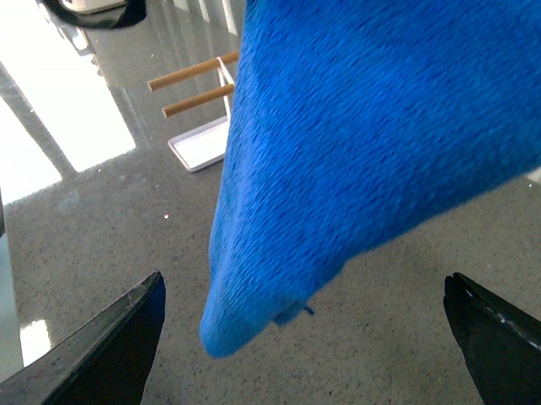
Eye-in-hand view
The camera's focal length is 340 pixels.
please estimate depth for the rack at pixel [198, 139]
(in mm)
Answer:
654 mm
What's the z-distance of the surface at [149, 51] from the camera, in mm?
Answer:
1065 mm
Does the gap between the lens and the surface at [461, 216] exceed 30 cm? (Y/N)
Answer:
Y
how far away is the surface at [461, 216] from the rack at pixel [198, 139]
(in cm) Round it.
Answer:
47 cm
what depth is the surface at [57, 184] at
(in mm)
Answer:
610 mm
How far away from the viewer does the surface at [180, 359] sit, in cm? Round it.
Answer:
36 cm
